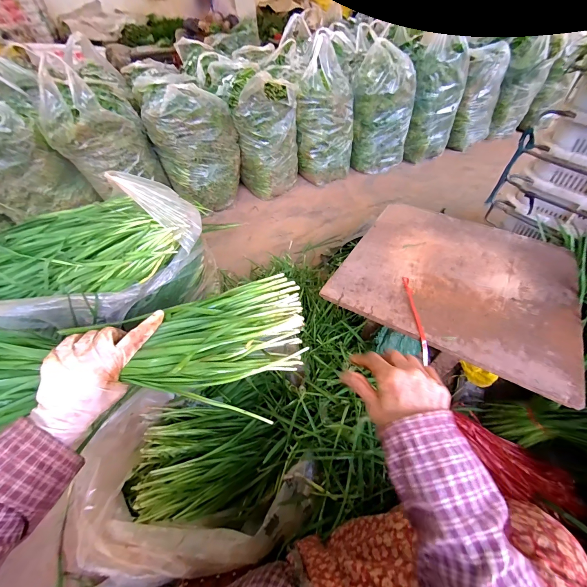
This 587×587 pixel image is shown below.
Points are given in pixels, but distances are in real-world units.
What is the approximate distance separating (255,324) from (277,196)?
1277 millimetres

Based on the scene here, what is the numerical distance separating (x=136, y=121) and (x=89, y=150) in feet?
0.89

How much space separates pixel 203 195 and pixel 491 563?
1.40 meters

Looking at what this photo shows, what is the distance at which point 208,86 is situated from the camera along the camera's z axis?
1462 millimetres

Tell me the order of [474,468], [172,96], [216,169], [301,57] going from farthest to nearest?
[301,57], [216,169], [172,96], [474,468]

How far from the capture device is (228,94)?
1214 millimetres

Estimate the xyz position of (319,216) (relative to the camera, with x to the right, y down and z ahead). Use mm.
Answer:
(132, -384, 1403)

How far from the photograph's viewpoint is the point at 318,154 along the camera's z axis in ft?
4.76

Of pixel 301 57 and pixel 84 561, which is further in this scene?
pixel 301 57

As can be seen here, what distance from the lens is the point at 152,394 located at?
0.67 metres

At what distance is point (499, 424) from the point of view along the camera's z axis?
2.237 feet

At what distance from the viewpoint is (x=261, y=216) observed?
139.1cm

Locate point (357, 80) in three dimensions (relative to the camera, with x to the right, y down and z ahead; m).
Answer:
(0.312, -1.036, 1.358)

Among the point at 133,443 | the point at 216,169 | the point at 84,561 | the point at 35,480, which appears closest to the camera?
the point at 35,480

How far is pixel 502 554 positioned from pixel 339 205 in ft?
4.64

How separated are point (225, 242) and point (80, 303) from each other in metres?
0.81

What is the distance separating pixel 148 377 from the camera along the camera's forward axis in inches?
12.84

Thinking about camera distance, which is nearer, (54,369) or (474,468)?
(474,468)

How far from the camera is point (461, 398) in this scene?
2.542 feet

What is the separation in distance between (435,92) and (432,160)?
0.35 meters

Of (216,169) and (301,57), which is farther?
(301,57)

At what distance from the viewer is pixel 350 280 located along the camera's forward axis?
58.7 cm

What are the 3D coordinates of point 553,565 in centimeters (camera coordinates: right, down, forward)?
(24.0, 25.1, 25.8)
